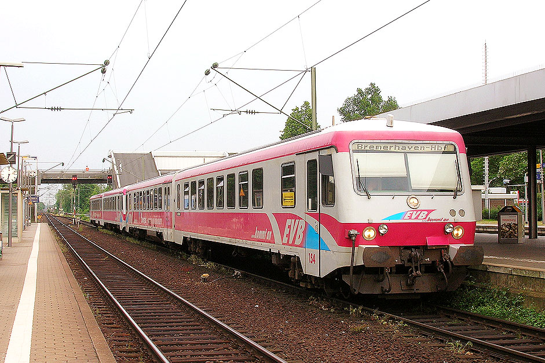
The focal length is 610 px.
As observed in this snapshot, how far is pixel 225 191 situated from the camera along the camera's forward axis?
15.4 m

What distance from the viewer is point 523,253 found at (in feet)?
45.7

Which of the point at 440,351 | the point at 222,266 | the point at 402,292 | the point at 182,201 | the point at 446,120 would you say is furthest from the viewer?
the point at 182,201

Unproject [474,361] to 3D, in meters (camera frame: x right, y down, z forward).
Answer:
(2.37, 2.11, 7.18)

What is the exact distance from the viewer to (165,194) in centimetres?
2278

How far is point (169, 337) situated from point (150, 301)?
12.1ft

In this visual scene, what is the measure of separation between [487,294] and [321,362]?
4.34 meters

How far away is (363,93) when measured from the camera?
258 feet

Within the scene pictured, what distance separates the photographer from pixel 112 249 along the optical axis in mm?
27750

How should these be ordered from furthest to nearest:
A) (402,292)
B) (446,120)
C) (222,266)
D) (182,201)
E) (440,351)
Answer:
(182,201)
(222,266)
(446,120)
(402,292)
(440,351)

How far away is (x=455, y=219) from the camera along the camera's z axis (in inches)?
395

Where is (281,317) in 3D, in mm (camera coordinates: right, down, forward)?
(144, 2262, 10164)

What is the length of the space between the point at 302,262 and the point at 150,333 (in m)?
3.12

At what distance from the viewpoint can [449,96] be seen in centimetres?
1398

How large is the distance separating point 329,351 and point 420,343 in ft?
4.08

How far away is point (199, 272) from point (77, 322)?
287 inches

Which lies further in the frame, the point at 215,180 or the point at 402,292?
the point at 215,180

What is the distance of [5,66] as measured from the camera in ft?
51.3

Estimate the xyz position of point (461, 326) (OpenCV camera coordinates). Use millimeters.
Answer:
(2761, 2119, 8914)

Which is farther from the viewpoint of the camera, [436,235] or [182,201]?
[182,201]

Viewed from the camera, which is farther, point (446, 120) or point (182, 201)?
point (182, 201)

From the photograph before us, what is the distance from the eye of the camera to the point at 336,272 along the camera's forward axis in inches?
400

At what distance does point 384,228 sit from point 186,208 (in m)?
11.1
